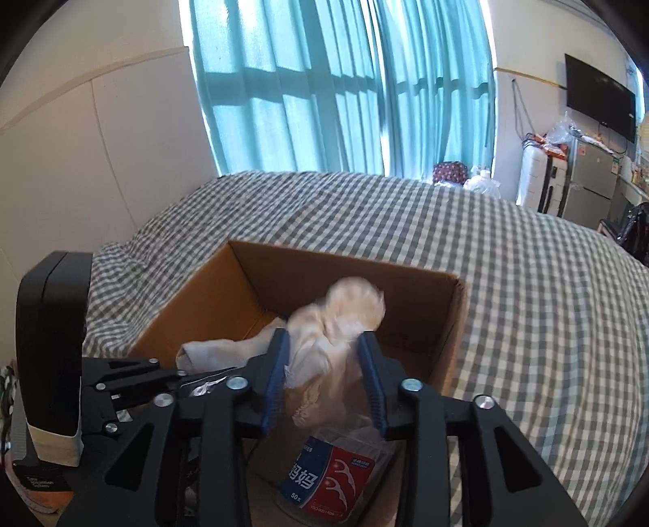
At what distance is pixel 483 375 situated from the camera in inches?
7.38

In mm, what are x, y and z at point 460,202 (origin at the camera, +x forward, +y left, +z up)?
(359, -224, 117)

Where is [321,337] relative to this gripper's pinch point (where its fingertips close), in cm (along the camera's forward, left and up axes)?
(-0.5, 0.2, 0.4)

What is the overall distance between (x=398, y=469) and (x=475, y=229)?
32.2 cm

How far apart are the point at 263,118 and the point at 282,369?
3.529ft

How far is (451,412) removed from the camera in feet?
0.23

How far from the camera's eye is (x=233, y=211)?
51.4 centimetres

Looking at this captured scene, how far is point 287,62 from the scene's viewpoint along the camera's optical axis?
83.7 cm

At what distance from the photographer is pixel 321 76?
1008 millimetres

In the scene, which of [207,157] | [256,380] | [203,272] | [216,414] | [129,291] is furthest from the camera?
[207,157]

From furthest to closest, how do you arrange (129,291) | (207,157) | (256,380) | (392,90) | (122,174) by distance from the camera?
(392,90), (207,157), (122,174), (129,291), (256,380)

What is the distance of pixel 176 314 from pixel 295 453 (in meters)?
0.16

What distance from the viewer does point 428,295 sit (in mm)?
167

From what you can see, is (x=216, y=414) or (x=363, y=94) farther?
(x=363, y=94)

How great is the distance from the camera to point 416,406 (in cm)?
6.9

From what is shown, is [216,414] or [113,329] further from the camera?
[113,329]

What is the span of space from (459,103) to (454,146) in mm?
392

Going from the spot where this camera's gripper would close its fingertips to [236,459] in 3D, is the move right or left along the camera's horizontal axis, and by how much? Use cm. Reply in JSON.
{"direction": "left", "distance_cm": 2.4}

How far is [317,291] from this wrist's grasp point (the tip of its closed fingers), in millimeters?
99

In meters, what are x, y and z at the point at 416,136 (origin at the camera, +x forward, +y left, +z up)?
(1.775, -0.775, 1.140)

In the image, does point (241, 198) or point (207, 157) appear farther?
point (207, 157)

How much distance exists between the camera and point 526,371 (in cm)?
17.0

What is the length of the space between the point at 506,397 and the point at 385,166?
2.18 metres

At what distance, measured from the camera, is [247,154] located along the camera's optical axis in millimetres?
910

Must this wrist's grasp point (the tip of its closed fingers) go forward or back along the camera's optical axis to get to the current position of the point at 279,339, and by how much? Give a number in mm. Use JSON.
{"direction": "back", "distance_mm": 20}

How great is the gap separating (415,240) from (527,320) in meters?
0.18

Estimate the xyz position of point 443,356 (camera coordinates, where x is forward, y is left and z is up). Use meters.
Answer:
(0.142, -0.077, -0.054)
